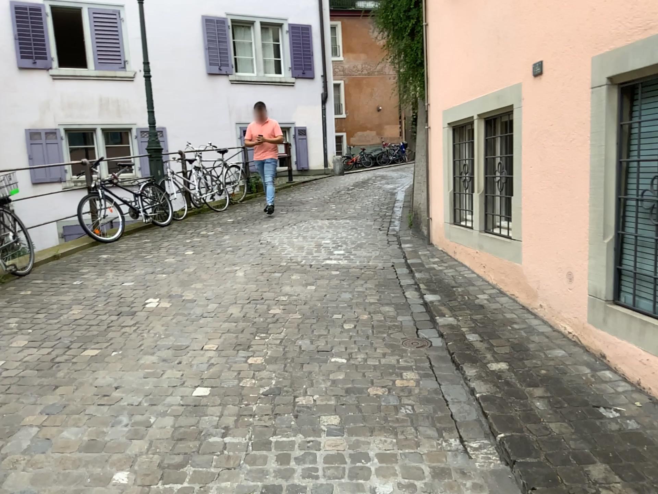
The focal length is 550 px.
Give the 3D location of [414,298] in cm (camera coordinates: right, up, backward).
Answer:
(69, -39, -418)

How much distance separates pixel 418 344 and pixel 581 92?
66.6 inches

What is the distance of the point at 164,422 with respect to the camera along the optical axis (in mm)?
2520

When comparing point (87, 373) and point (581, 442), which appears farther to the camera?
point (87, 373)

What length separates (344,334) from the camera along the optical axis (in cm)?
355

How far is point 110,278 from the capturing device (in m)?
5.00

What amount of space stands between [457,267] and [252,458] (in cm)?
316

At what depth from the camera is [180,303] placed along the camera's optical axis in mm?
4227

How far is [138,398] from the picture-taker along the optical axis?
2729 mm

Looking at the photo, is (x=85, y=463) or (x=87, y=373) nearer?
(x=85, y=463)

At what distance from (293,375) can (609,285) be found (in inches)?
67.6

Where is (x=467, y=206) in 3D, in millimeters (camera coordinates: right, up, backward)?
(1302, 373, -4926)

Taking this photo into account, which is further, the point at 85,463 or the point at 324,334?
the point at 324,334

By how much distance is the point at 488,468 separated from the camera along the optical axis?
216 centimetres

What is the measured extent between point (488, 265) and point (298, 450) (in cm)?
261

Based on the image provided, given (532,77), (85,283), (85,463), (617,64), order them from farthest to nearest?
(85,283) > (532,77) > (617,64) > (85,463)

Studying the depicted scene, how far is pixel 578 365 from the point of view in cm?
286

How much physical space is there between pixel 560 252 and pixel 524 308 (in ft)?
2.02

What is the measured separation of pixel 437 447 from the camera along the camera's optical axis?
2.32 m

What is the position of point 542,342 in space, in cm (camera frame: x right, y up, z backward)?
(126, -55, -315)

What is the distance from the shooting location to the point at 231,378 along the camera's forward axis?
2955 mm

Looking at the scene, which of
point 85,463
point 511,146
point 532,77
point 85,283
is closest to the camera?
point 85,463

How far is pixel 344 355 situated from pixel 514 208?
1663mm
